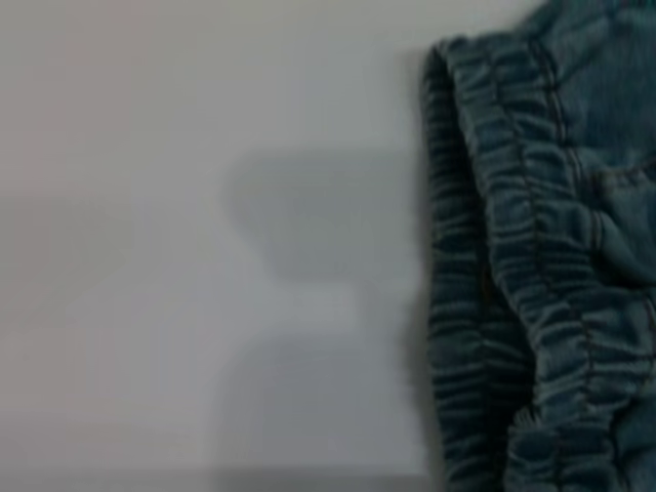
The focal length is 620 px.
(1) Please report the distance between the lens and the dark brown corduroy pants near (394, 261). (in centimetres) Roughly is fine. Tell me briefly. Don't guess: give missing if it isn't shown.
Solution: missing
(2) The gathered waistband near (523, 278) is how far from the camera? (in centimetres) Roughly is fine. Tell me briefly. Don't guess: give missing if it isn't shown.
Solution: I'd say 23 cm.
